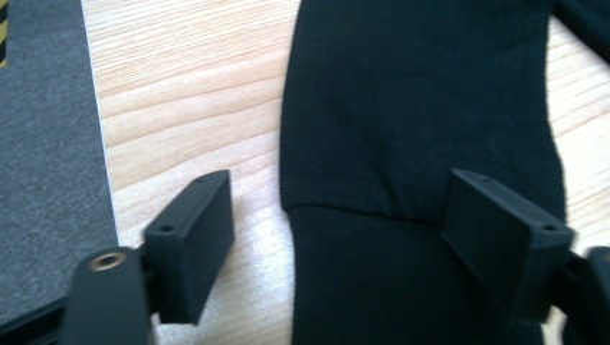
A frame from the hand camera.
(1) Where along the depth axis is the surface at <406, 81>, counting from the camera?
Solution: 5.2 in
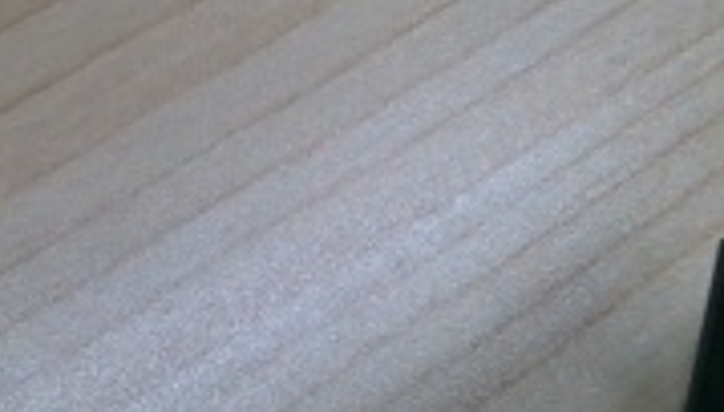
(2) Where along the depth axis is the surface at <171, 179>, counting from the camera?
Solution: 4.2 in
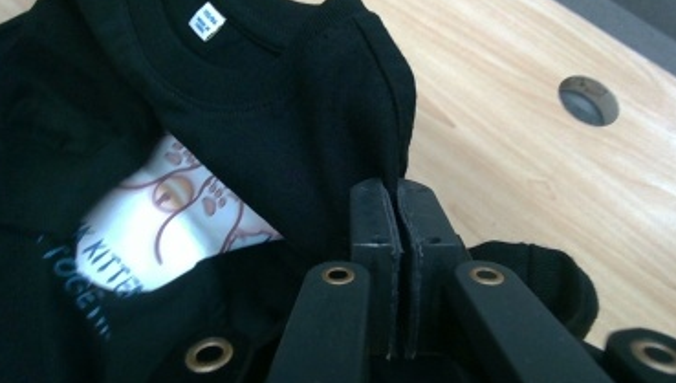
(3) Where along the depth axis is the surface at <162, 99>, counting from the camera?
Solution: 6.8 in
